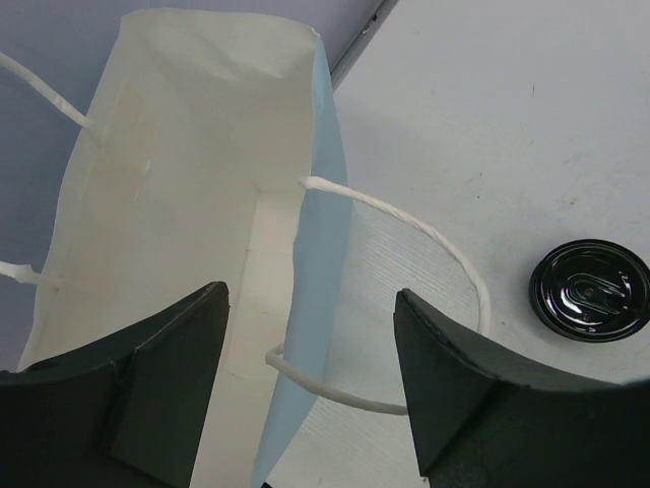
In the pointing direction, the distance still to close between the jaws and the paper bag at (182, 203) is 15 centimetres.
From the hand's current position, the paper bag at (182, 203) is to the left.
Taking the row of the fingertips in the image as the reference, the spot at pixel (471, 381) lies below it.
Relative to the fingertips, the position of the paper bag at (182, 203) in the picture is higher.
